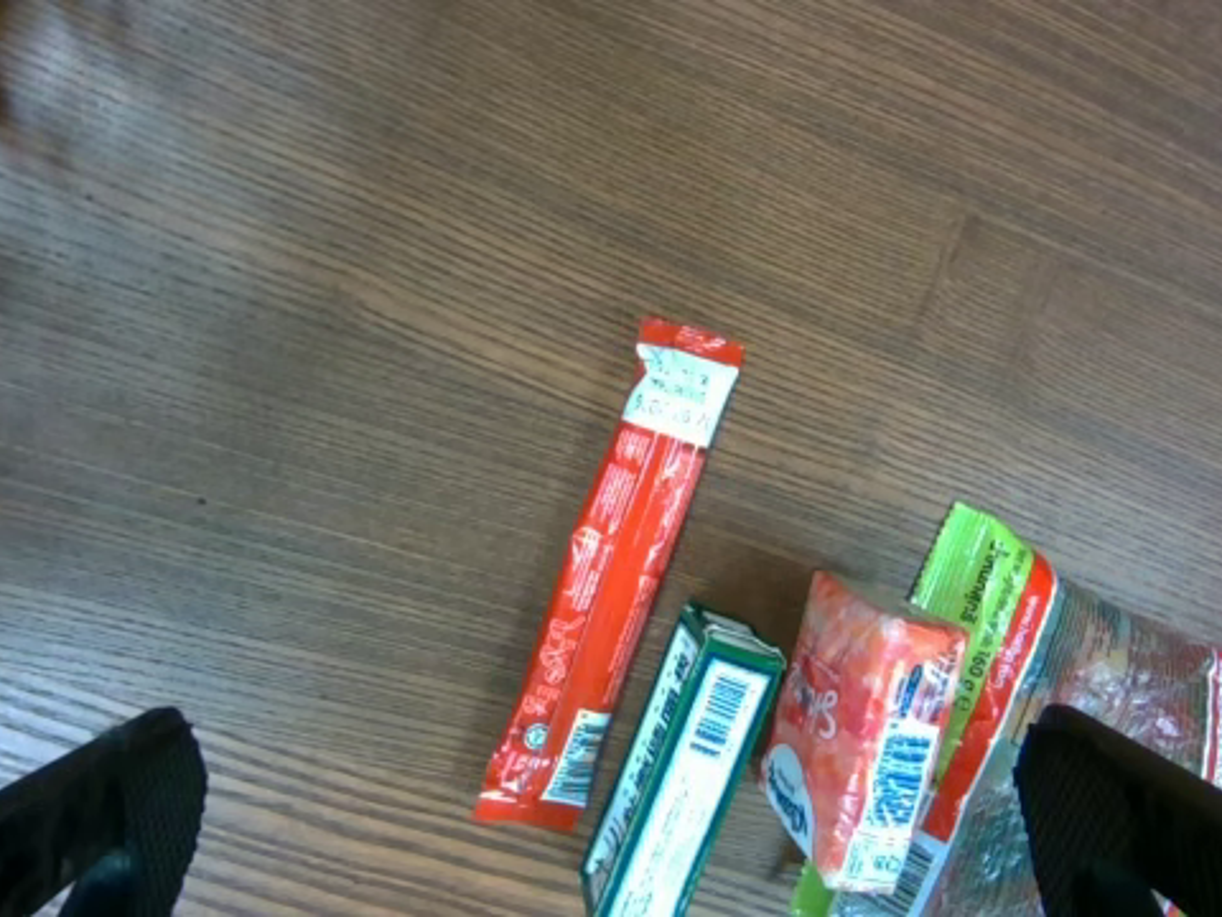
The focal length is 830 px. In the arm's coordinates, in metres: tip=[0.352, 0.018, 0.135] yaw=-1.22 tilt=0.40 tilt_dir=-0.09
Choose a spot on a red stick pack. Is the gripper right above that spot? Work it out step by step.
Red stick pack: pixel (622, 543)
Going straight down, the gripper lands at: (521, 527)
Error right in the image ≈ 0.028 m
Error up in the image ≈ -0.004 m
Image right, in the arm's axes = (cos(yaw), sin(yaw)) = (cos(-1.22), sin(-1.22)) = (0.344, -0.939)
Image up, in the arm's axes = (-sin(yaw), cos(yaw)) = (0.939, 0.344)
Move = error right × image right + error up × image up = 0.028 × (0.344, -0.939) + (-0.004) × (0.939, 0.344) = (0.006, -0.028) m
New position = tip + move = (0.352, 0.018) + (0.006, -0.028) = (0.358, -0.010) m
Distance to move = √(0.006² + (-0.028)²) = 0.029 m
Lined up (within 0.02 m)? 0.029 ≥ 0.02, so no
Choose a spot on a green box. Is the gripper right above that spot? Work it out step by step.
Green box: pixel (711, 696)
Going straight down, the gripper lands at: (521, 527)
Error right in the image ≈ 0.048 m
Error up in the image ≈ -0.042 m
Image right, in the arm's axes = (cos(yaw), sin(yaw)) = (cos(-1.22), sin(-1.22)) = (0.344, -0.939)
Image up, in the arm's axes = (-sin(yaw), cos(yaw)) = (0.939, 0.344)
Move = error right × image right + error up × image up = 0.048 × (0.344, -0.939) + (-0.042) × (0.939, 0.344) = (-0.023, -0.060) m
New position = tip + move = (0.352, 0.018) + (-0.023, -0.060) = (0.329, -0.042) m
Distance to move = √((-0.023)² + (-0.060)²) = 0.064 m
Lined up (within 0.02 m)? 0.064 ≥ 0.02, so no
